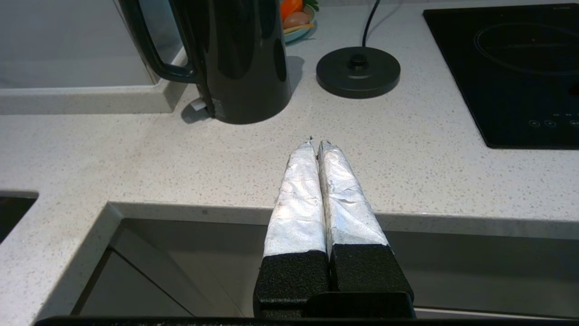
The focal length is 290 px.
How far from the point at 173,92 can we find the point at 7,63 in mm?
256

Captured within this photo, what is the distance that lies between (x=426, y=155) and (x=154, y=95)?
414 mm

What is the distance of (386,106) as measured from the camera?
1.457 feet

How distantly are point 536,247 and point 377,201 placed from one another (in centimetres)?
22.1

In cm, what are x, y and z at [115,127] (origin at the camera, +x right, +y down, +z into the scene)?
(-28.7, -6.5, 47.6)

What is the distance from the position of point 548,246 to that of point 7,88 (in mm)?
846

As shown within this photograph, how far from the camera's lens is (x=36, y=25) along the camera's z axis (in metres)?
0.406

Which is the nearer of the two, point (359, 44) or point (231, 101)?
point (231, 101)

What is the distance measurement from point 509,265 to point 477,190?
161 millimetres

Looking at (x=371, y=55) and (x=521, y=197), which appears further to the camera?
(x=371, y=55)

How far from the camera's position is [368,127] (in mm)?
415

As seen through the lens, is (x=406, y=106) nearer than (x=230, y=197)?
No

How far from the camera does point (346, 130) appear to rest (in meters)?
0.416

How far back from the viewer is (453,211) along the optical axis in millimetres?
310

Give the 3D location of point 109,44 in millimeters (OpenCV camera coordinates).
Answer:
(-260, -177, 417)

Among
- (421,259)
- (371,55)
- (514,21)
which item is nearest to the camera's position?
(421,259)

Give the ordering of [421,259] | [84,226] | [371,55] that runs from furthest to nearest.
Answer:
[371,55] → [421,259] → [84,226]

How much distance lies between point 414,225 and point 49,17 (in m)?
0.543

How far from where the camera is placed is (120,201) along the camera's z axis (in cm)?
36.8

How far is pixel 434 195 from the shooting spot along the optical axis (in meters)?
0.325

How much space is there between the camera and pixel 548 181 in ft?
1.062

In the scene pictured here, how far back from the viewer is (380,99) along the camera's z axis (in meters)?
0.457

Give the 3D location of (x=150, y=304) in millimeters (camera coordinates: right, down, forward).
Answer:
(-234, 229, 485)
